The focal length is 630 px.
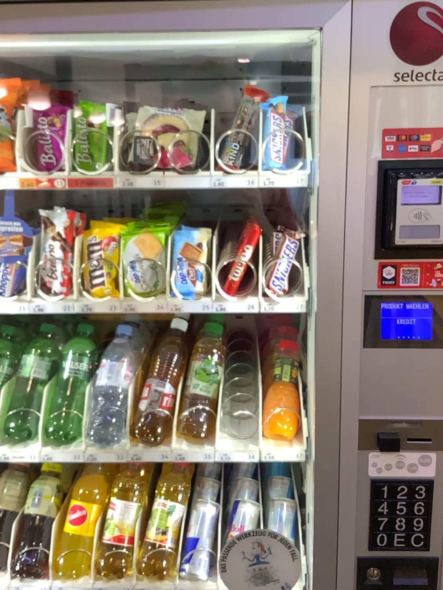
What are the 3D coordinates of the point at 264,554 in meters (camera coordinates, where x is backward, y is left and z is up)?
(-1.02, -0.07, -0.41)

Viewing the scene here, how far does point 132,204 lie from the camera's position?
1339 mm

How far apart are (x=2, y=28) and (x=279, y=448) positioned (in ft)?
2.62

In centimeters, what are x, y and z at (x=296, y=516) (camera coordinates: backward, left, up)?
(-123, -14, -42)

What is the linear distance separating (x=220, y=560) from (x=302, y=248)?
0.52m

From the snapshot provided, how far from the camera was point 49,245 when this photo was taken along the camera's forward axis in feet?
3.56

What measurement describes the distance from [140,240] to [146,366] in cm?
28

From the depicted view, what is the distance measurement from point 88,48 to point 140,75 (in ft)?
1.80

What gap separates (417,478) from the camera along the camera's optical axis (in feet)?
3.11

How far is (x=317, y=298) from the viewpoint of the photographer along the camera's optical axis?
2.89ft

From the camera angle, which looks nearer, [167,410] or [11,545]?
[167,410]

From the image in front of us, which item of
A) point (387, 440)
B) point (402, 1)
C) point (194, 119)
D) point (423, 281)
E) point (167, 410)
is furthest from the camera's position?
point (167, 410)

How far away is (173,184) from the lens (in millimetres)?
1020

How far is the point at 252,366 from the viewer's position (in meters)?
1.45

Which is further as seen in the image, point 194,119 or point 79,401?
point 79,401

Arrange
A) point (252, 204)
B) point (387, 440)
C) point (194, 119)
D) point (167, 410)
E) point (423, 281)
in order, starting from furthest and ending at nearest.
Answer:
point (252, 204) → point (167, 410) → point (194, 119) → point (387, 440) → point (423, 281)

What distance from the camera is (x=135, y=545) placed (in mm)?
1274

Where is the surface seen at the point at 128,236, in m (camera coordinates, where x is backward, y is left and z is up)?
(-1.09, 0.16, 0.10)

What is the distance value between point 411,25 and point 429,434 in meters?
0.57

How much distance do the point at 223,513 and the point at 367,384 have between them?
54 centimetres

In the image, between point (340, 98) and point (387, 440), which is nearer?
point (340, 98)

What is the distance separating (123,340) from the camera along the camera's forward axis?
52.1 inches

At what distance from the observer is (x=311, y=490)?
960mm
